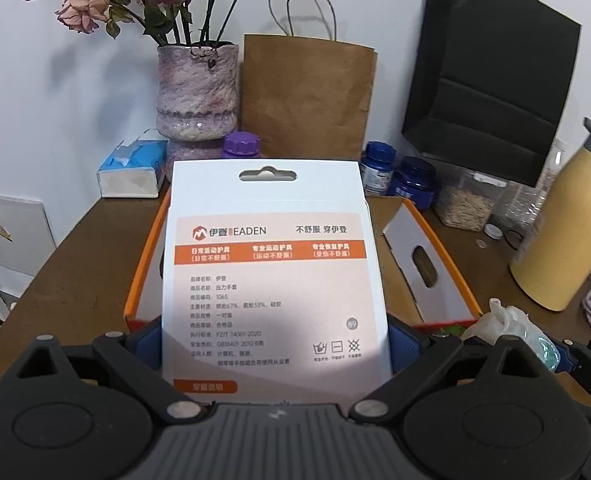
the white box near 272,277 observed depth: 4.9 in
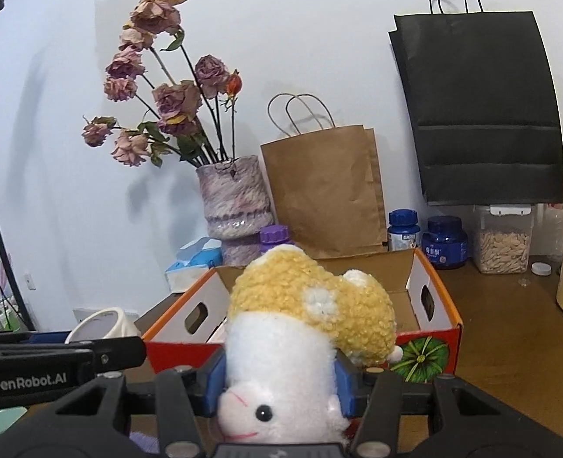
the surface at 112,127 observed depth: 24.1 in
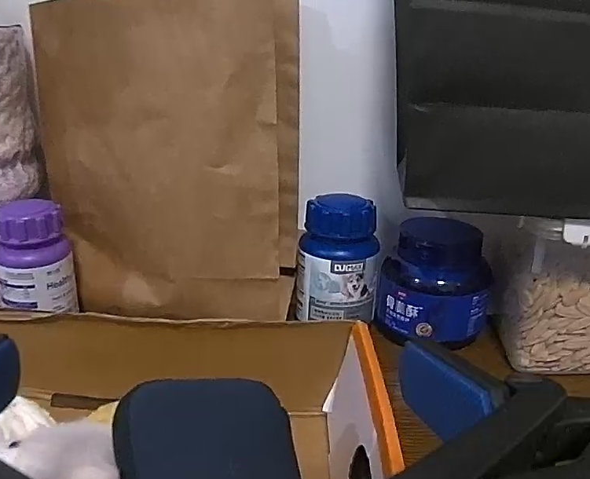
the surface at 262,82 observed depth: 15.6 in
